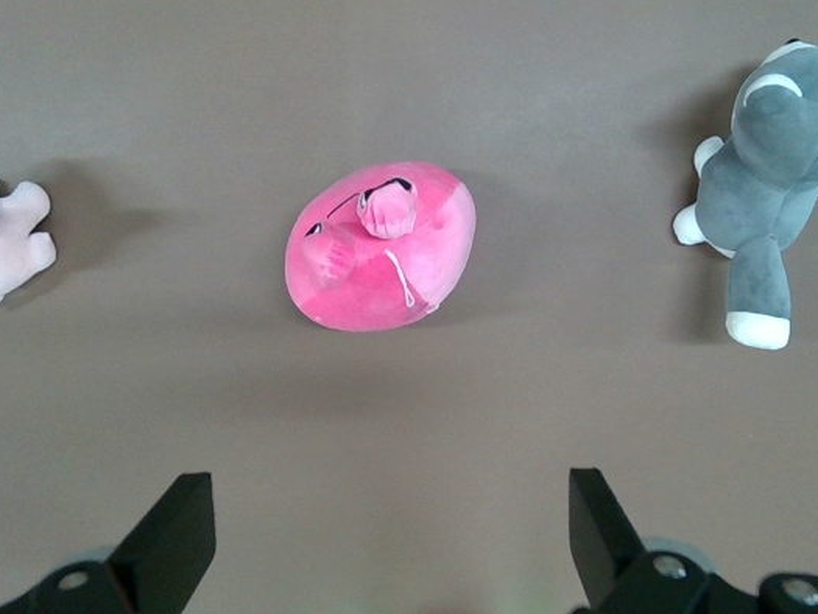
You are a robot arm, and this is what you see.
Lateral offset direction of the small plush at 377,250 relative to the TCP: left or right?
a: right
b: left
b
Is the small plush at 377,250 beyond where the jaws end up after a 7 inches advance along their pointing direction?
a: No
b: Yes
b
